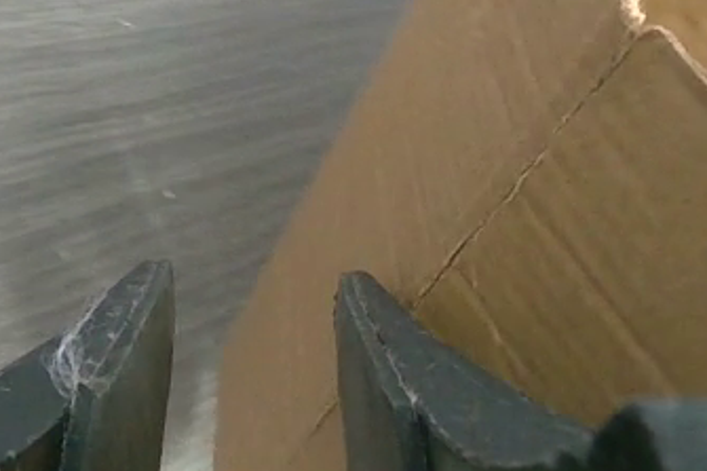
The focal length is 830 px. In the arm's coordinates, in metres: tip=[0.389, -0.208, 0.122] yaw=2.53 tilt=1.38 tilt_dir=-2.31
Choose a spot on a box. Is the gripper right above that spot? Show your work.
Box: pixel (549, 167)
Going straight down, the gripper lands at: (40, 383)
Gap right in the picture ~ 0.016 m
Gap up in the picture ~ 0.003 m
Picture right, in the arm's axes = (cos(yaw), sin(yaw)) = (cos(2.53), sin(2.53)) = (-0.819, 0.574)
Picture up, in the arm's axes = (-sin(yaw), cos(yaw)) = (-0.574, -0.819)
Move = gap right * picture right + gap up * picture up = 0.016 * (-0.819, 0.574) + 0.003 * (-0.574, -0.819) = (-0.015, 0.007) m
New position = tip + move = (0.389, -0.208) + (-0.015, 0.007) = (0.374, -0.201) m
Distance to move = sqrt((-0.015)**2 + 0.007**2) = 0.017 m
Lined up (within 0.02 m)? 0.017 < 0.02, so yes
